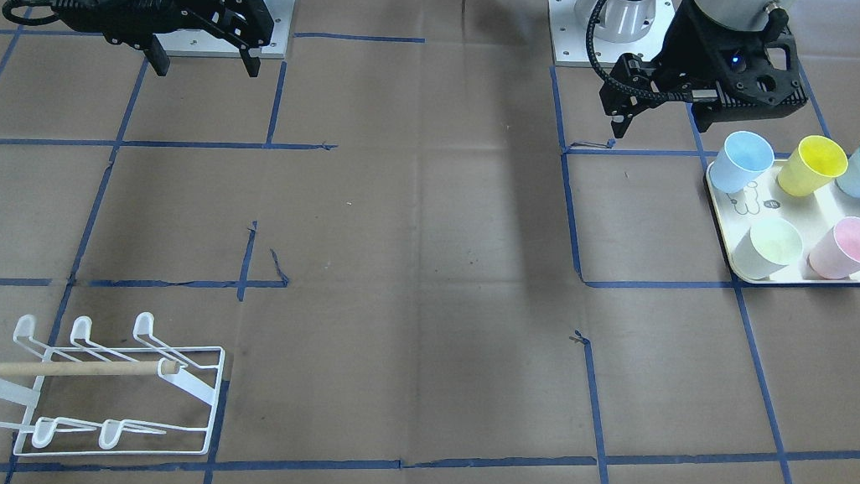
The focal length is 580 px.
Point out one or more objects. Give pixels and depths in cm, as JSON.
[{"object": "white wire cup rack", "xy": [165, 415], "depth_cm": 74.8}, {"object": "wooden rack rod", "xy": [160, 366], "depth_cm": 60.6}]
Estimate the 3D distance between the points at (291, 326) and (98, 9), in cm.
51.0
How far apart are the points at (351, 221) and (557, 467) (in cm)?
45.2
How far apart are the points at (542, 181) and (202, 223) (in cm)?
53.2
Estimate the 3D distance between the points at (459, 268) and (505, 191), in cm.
15.0
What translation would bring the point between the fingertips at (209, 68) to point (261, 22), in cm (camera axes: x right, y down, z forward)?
7.4, -2.8, -6.3
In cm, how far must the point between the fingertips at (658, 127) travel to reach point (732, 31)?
17.0
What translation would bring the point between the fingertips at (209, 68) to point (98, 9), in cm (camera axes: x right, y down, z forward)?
-0.1, -0.2, -17.9
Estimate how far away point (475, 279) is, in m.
0.864
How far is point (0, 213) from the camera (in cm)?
87.6
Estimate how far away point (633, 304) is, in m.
0.858
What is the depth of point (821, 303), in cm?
86.9
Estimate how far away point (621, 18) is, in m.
1.066
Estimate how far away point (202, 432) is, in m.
0.737
